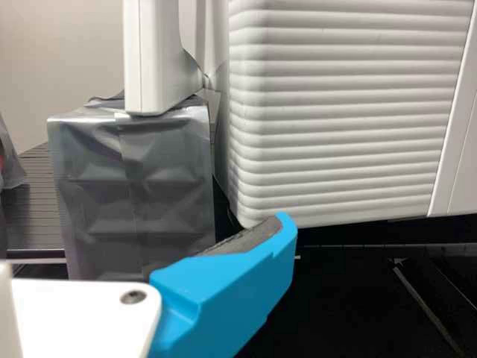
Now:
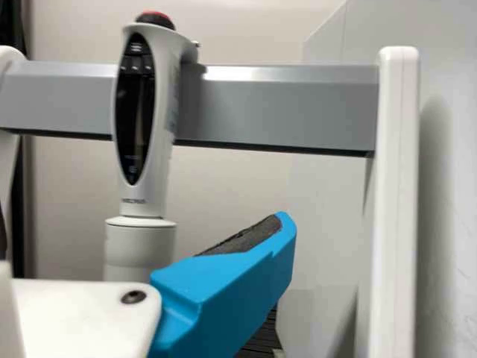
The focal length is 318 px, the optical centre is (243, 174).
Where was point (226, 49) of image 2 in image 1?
out of view
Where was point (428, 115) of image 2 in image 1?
out of view
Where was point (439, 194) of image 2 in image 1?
out of view
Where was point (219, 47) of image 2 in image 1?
out of view
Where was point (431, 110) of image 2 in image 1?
out of view
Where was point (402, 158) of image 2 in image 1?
out of view
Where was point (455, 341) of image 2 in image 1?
out of view
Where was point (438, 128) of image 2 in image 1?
out of view
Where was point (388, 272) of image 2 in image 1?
out of view
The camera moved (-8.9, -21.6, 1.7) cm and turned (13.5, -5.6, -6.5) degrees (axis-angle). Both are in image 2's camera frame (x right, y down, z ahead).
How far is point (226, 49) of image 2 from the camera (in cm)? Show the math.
Match in image 1: out of view, so can't triangulate
Depth by eye ≈ 67.9 cm
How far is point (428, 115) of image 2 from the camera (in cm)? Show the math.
Match in image 1: out of view, so can't triangulate
Depth by eye ≈ 19.6 cm
